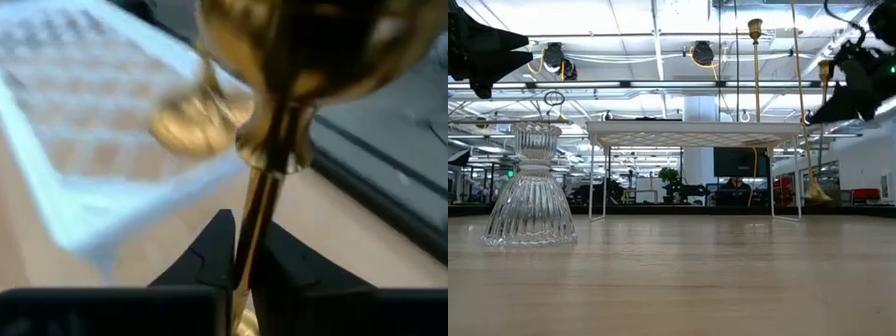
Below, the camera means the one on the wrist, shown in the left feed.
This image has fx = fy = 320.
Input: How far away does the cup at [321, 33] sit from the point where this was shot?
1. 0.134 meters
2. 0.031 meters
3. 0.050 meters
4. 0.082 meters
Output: 3. 0.050 meters
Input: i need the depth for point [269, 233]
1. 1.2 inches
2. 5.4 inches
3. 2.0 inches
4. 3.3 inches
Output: 4. 3.3 inches
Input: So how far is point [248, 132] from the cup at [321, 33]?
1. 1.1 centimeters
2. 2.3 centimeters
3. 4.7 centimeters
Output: 2. 2.3 centimeters
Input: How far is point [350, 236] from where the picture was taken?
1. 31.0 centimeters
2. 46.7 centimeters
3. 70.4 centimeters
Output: 1. 31.0 centimeters
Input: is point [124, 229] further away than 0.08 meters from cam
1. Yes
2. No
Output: 1. Yes
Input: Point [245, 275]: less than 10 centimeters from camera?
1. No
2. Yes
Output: 2. Yes
